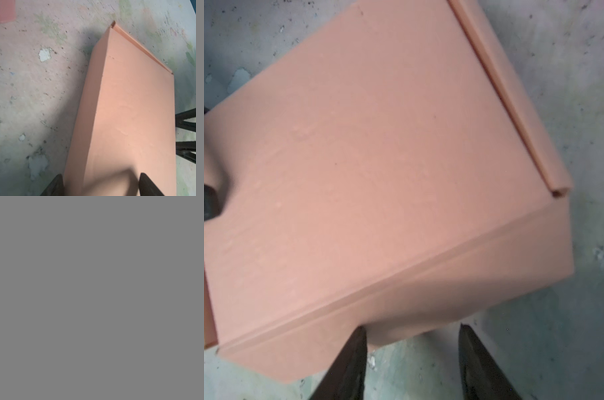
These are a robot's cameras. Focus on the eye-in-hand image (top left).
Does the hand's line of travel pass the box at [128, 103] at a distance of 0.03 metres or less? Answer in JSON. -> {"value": false}
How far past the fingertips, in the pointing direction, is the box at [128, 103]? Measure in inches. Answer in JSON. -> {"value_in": 1.5}
